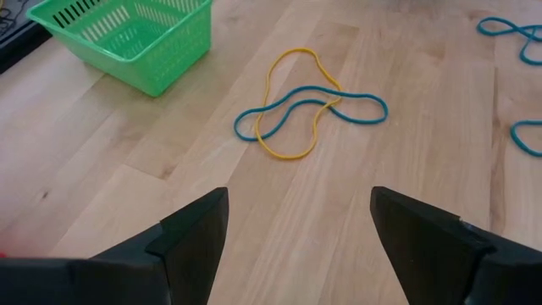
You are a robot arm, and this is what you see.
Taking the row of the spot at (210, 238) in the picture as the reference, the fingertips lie above it.
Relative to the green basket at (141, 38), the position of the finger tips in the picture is lower.
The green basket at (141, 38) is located 12.4 inches from the end effector's fingertips.
